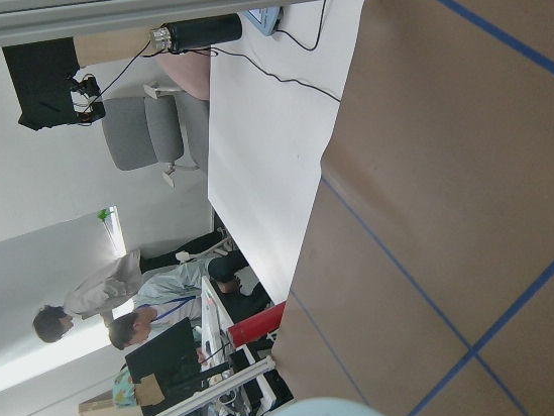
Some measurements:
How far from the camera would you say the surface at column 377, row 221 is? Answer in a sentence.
The distance from the camera to the surface at column 377, row 221 comes out to 79.1 cm.

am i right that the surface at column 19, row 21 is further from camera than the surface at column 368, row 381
No.

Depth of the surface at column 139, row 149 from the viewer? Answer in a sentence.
The surface at column 139, row 149 is at a depth of 284.7 cm.

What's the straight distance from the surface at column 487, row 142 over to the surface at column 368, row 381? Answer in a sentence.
The Euclidean distance from the surface at column 487, row 142 to the surface at column 368, row 381 measures 62.3 cm.

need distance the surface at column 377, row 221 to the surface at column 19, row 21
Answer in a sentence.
In the real scene, the surface at column 377, row 221 and the surface at column 19, row 21 are separated by 58.2 cm, point to point.

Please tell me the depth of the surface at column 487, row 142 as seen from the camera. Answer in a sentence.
From where the picture was taken, the surface at column 487, row 142 is about 55.4 cm away.

